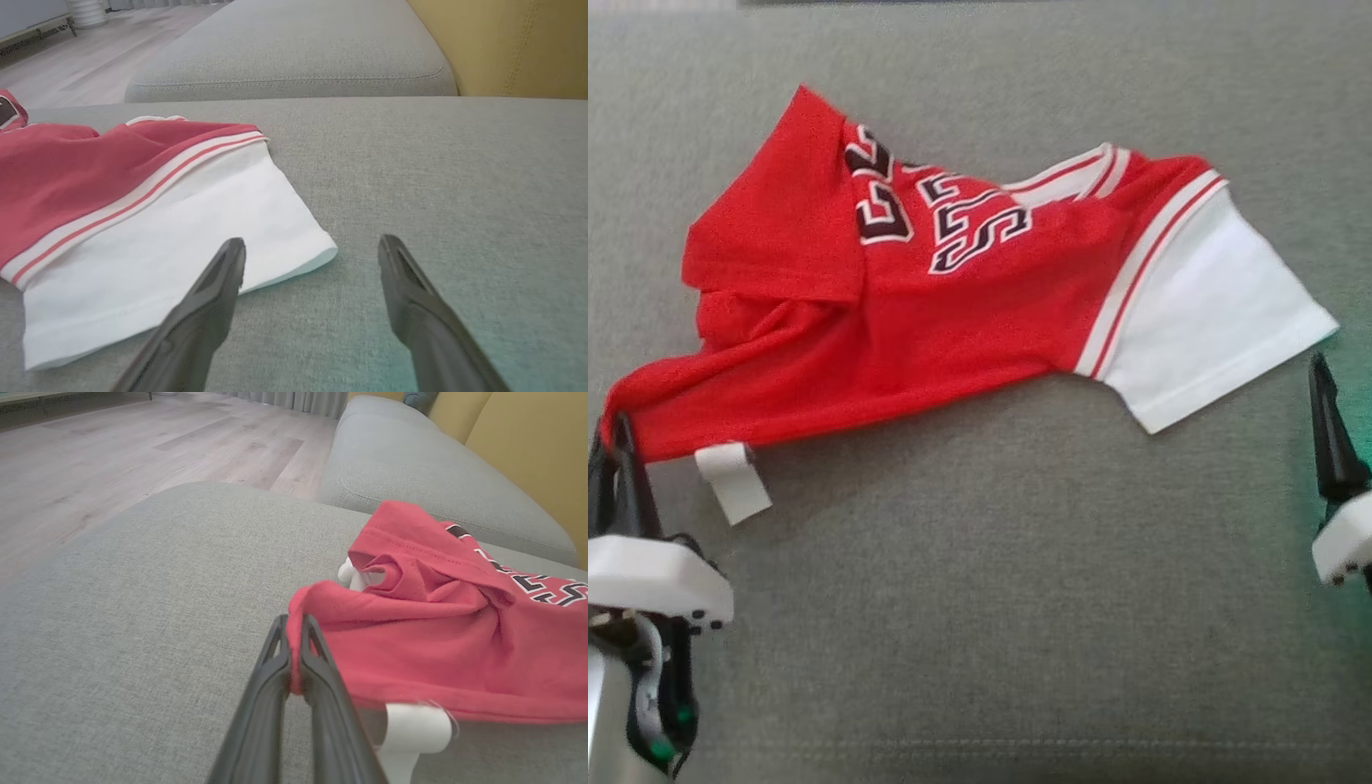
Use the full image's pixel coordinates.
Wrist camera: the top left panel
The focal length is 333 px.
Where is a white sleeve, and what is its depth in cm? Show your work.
Position in the image: (165, 247)
Edges: (23, 304), (300, 199)
Span in pixels = sqrt((300 - 23)**2 + (304 - 199)**2) = 296 px
Physical span ~ 13.7 cm
Depth = focal length * physical span / span in pixels = 333 * 13.7 / 296 = 15.4 cm
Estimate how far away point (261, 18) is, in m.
0.66
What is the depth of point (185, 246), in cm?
16.7
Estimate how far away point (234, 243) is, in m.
0.10
